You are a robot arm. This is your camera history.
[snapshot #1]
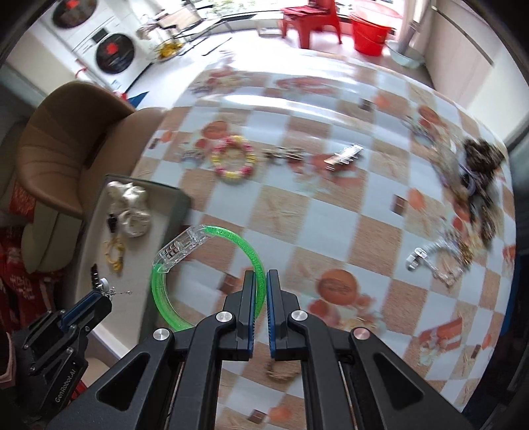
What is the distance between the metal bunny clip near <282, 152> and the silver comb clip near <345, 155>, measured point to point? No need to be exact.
9cm
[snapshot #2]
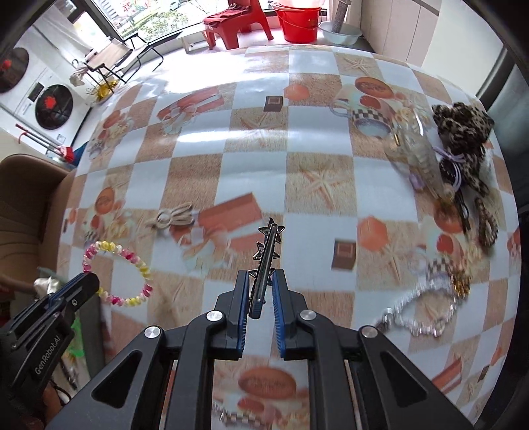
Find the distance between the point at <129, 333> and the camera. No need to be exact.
18cm
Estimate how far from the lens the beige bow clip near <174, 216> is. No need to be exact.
20cm
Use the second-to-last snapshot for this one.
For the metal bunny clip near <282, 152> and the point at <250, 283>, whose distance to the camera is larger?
The metal bunny clip near <282, 152>
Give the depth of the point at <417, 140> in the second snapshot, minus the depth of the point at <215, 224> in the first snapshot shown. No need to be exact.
-13cm
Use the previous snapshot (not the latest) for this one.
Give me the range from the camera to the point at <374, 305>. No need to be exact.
21cm
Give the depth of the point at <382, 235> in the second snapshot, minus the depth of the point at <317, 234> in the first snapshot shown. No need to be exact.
-8cm
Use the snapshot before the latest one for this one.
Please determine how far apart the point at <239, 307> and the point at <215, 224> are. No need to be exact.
20cm
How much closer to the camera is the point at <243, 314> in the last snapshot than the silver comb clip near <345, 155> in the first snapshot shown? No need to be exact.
18cm
